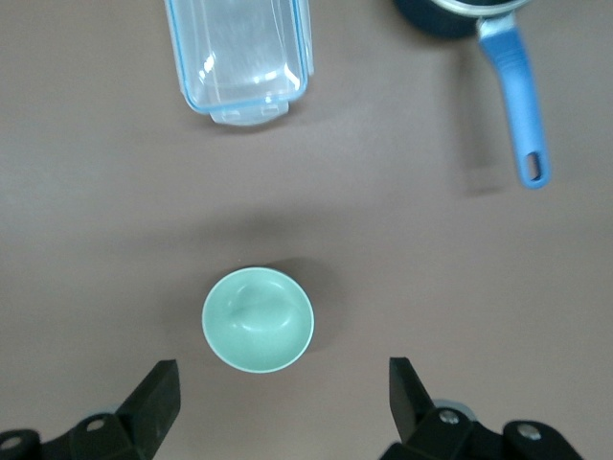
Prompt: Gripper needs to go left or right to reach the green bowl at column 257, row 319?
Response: left

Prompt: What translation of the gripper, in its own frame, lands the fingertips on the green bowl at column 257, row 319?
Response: 5.4 centimetres left, then 9.3 centimetres down, then 31.5 centimetres forward

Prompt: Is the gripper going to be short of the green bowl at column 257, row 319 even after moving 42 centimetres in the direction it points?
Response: no

